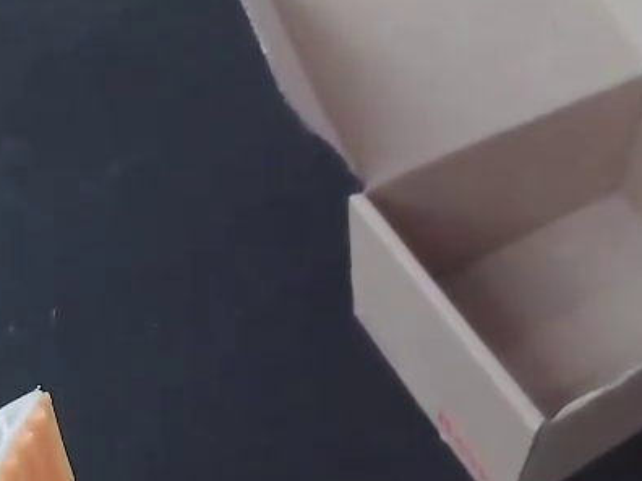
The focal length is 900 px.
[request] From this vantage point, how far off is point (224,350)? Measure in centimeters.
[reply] 42.4 centimeters
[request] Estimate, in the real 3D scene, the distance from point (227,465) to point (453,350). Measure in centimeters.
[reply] 12.2 centimeters
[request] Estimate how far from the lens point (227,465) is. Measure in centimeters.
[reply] 38.6 centimeters
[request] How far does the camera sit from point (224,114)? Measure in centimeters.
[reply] 52.7 centimeters
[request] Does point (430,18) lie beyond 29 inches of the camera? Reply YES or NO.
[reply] NO
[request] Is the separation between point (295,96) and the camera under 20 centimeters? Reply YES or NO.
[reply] NO
